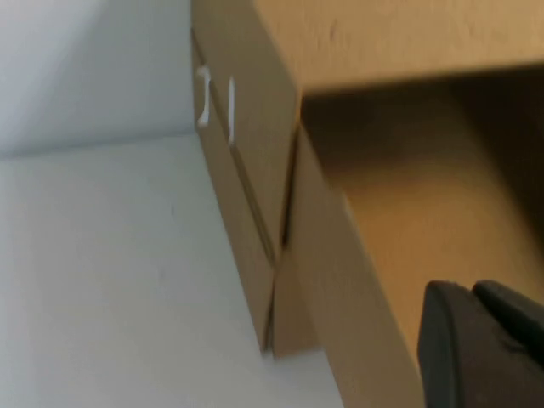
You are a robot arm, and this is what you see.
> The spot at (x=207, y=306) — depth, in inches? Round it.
Roughly 21 in from the viewpoint.
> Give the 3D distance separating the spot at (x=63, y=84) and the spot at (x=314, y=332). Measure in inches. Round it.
approx 17 in
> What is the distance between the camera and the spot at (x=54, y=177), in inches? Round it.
Somewhere near 26 in.
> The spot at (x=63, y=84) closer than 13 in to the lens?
no
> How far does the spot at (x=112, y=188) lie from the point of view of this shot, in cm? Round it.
65 cm.
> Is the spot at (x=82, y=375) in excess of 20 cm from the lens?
yes
